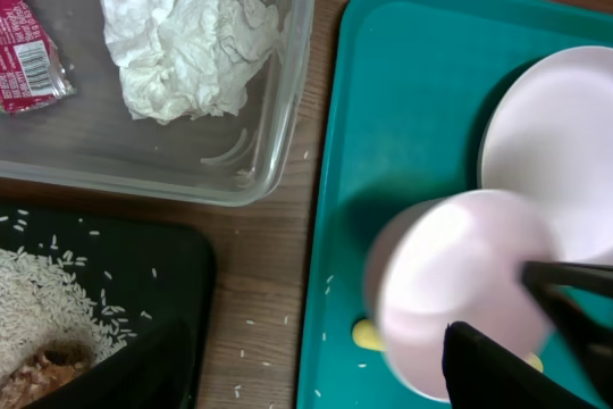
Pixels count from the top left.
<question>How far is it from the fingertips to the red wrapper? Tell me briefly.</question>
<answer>Approximately 263 millimeters.</answer>
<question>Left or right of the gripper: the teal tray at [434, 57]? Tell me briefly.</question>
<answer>Right, as far as I can tell.</answer>
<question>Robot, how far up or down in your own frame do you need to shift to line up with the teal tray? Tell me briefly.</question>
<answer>About 50 millimeters up.</answer>
